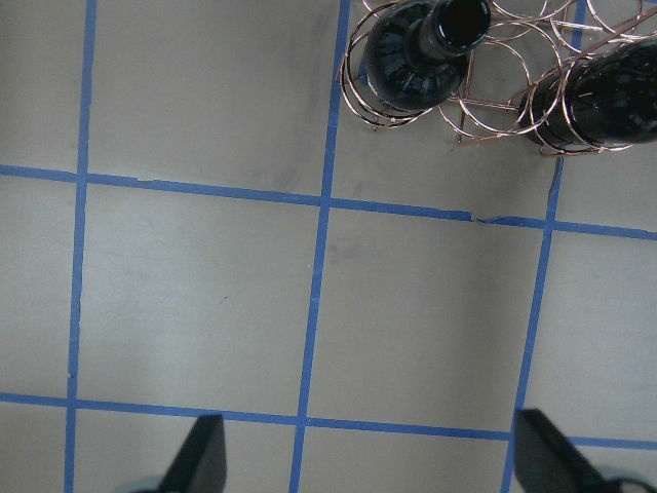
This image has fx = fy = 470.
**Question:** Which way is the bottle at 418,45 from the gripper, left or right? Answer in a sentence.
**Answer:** In this image, the bottle at 418,45 sits on the gripper's right.

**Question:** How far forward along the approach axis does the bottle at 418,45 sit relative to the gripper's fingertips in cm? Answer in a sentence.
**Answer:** The fingertips would draw level with the bottle at 418,45 after a forward move of 12.1 cm.

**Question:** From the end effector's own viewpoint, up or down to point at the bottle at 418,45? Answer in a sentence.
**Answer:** In the camera picture, the jaws need to travel toward the bottle at 418,45 by going up.

